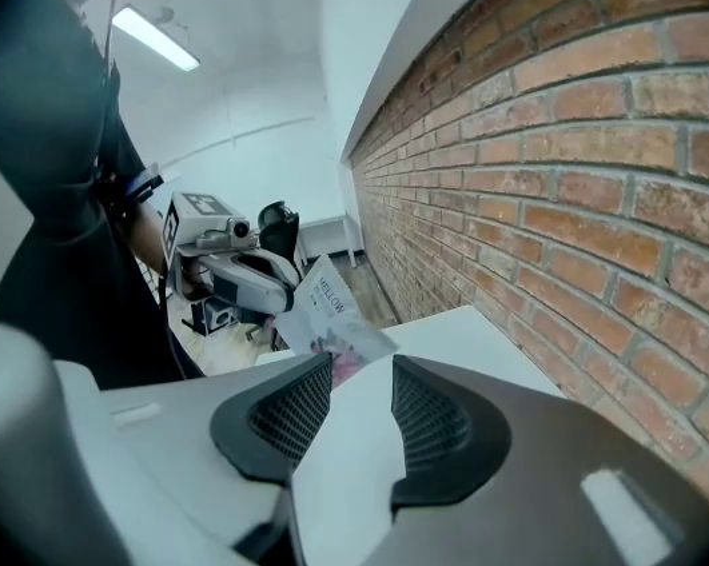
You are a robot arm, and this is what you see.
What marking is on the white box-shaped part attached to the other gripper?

It has black-and-white square markers printed on it.

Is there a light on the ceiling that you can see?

Yes, a long bright light is on the ceiling.

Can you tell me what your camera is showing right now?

A person in dark clothing is using a hand-held gripper to hold a printed packet over a white table next to a brick wall, with a dark chair in the background.

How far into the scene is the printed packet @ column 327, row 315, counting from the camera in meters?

0.16 meters

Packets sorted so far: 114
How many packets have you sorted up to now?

114 packets

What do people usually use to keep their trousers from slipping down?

A belt

